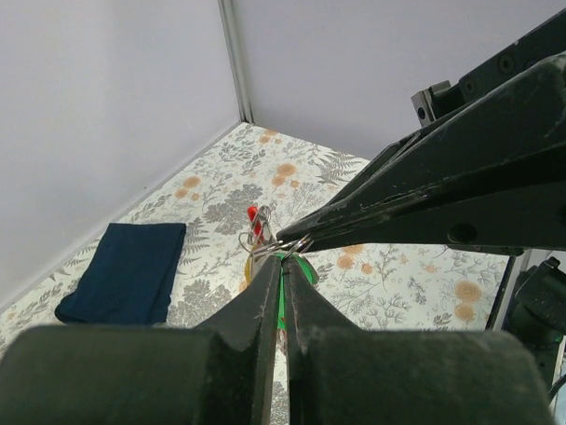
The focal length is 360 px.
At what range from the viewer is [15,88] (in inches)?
22.19

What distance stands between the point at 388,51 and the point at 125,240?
625 mm

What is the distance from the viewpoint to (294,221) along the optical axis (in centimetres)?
72.2

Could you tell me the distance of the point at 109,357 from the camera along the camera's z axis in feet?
0.109

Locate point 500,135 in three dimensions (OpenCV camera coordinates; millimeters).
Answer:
(60, -21, 99)

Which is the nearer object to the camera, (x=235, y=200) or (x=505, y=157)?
(x=505, y=157)

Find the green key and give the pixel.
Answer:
(282, 303)

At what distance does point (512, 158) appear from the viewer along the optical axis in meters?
0.098

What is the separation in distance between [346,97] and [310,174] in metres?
0.196

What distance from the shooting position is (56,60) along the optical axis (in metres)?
0.597

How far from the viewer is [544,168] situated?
0.095 metres

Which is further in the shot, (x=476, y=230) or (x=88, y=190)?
(x=88, y=190)

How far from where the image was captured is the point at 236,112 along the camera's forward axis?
101.6 cm

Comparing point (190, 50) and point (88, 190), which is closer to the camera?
point (88, 190)

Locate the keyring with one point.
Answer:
(282,245)

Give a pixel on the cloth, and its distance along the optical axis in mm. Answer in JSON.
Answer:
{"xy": [127, 271], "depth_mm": 636}

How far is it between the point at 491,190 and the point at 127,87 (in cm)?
75.2

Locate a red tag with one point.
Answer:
(252, 216)

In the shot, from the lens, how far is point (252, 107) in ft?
3.342

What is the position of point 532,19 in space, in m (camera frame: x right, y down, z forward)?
(0.383, -0.296, 0.551)

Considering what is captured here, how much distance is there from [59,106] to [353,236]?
2.181 ft
